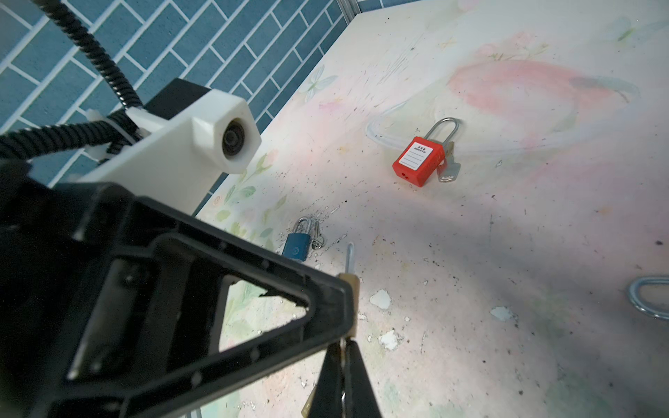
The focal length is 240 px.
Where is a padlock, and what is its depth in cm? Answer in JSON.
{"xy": [423, 154], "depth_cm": 26.5}
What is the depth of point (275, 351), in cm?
7.3
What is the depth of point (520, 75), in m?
0.271
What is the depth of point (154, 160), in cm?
10.4
